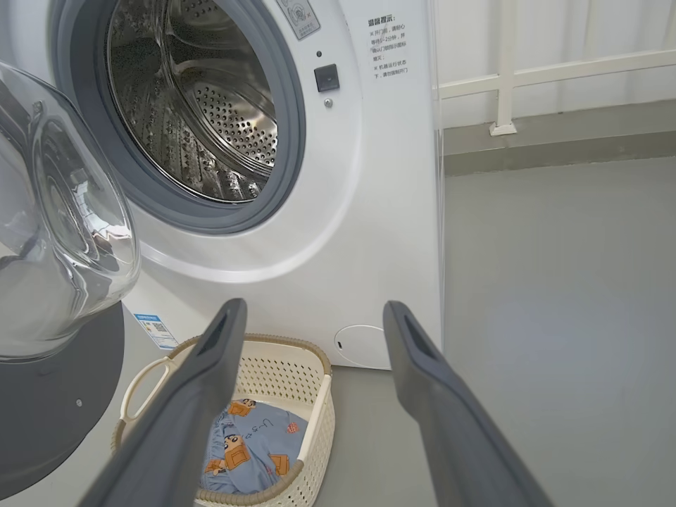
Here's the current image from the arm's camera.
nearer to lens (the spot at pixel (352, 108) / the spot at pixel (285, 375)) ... spot at pixel (352, 108)
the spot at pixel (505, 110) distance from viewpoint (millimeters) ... 977
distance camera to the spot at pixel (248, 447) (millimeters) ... 451
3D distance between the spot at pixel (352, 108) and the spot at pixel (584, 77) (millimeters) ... 966
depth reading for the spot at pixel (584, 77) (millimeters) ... 970
